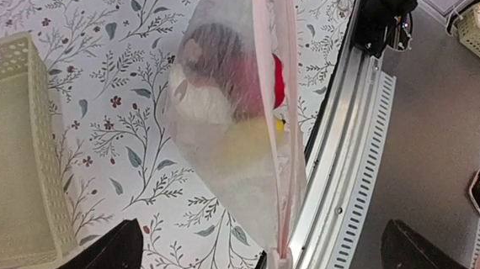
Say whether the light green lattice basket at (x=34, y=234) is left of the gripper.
yes
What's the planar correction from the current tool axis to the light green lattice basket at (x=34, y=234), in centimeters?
left: 30.1 cm, down: 19.6 cm
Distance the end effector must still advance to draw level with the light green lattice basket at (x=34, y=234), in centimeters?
9.7 cm
